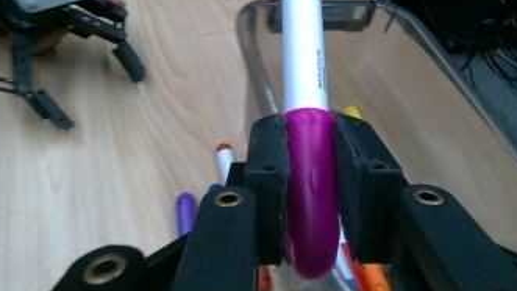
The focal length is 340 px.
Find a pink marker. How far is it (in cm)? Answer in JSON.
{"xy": [311, 240], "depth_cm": 9.0}
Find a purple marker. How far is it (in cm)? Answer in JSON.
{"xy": [185, 202], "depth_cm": 27.4}
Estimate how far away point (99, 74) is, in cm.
35.4
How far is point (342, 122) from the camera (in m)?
0.097
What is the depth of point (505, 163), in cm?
23.9
